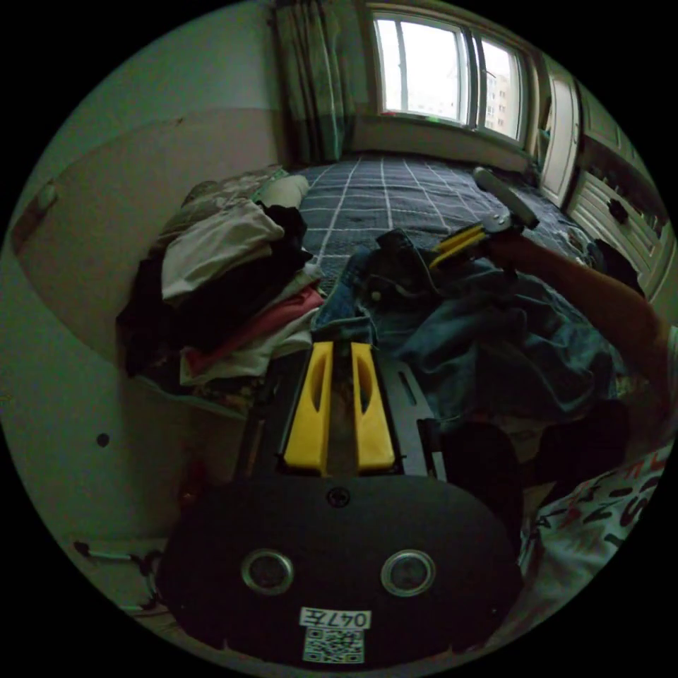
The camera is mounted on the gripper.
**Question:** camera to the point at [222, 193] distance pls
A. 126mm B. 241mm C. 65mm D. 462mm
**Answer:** D. 462mm

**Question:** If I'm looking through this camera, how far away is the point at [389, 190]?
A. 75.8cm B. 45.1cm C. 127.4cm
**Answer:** A. 75.8cm

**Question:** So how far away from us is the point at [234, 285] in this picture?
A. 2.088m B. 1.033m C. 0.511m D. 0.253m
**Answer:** D. 0.253m

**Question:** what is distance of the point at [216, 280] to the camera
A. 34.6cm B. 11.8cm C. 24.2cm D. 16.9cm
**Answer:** C. 24.2cm

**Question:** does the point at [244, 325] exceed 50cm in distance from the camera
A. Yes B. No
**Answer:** B. No

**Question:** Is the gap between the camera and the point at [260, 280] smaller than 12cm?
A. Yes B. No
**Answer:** B. No

